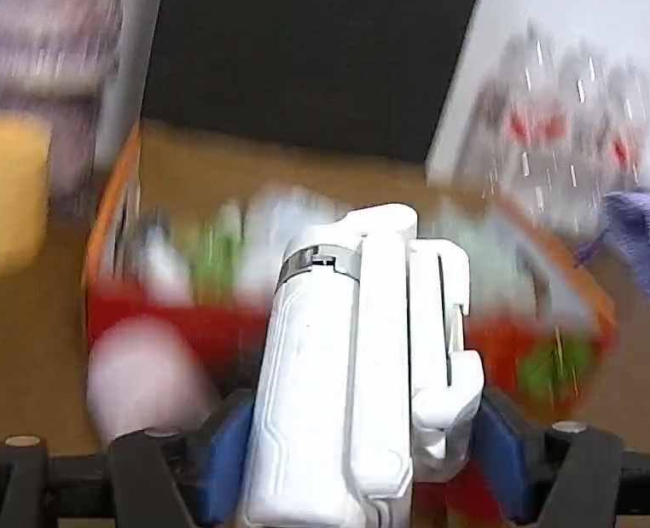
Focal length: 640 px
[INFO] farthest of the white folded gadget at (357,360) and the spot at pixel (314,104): the spot at pixel (314,104)
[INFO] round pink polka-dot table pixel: not in the image
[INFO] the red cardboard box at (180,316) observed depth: 313 millimetres
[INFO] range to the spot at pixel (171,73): 479 millimetres
